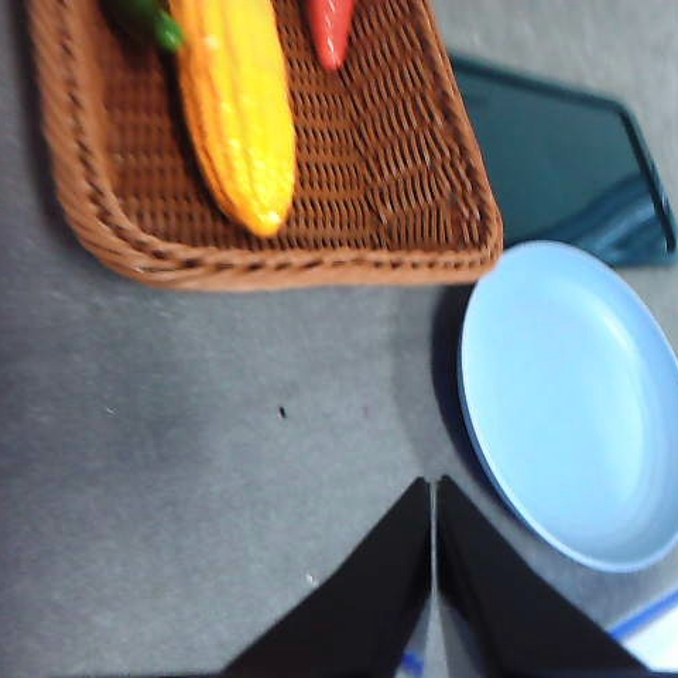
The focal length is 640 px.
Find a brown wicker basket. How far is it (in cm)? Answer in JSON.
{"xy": [383, 185], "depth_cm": 35.3}
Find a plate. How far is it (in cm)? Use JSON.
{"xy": [579, 403], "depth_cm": 41.7}
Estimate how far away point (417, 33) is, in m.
0.356
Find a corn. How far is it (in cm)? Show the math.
Location: (236, 106)
Endpoints: (187, 123), (289, 108)
Size in the image = √((289 - 187)² + (123 - 108)²) = 103 px
Physical size ≈ 4.3 cm
Distance from the camera = focal length × physical size / size in the image = 640 × 4.3 / 103 = 26.7 cm
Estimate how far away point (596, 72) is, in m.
0.593
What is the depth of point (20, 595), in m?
0.217
